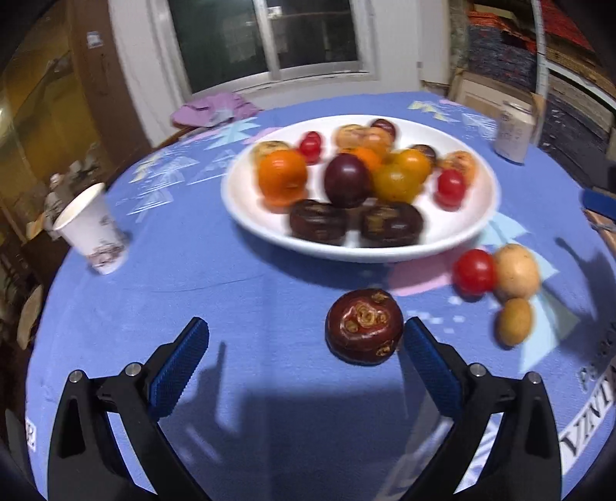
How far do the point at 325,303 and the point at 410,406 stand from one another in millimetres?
80

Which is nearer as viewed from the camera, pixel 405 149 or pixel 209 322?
pixel 209 322

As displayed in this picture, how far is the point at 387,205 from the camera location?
15.2cm

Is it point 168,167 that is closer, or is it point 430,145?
point 430,145

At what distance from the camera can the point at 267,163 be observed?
17.1cm

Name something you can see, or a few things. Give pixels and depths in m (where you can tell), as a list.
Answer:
- small brown fruit [514, 322]
- paper cup [92, 231]
- tan fruit [516, 272]
- red fruit [474, 272]: 0.116 m
- dark red-brown fruit [364, 326]: 0.107 m
- white plate [270, 235]: 0.137 m

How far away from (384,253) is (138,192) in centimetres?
40.1

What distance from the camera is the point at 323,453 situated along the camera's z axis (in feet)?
0.280

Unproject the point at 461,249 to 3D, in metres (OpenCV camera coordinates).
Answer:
(0.121, -0.003, 0.153)

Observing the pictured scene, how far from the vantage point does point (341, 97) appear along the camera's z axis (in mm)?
460

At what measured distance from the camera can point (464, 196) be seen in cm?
15.7

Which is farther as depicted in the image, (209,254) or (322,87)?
(322,87)

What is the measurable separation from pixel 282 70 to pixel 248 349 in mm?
1439

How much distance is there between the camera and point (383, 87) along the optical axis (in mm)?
1089

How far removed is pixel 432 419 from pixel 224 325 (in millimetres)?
136

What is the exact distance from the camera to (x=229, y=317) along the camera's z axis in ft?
0.481

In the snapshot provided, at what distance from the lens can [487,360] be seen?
98 millimetres

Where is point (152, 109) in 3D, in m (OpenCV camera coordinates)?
(-0.847, -0.806, 0.935)
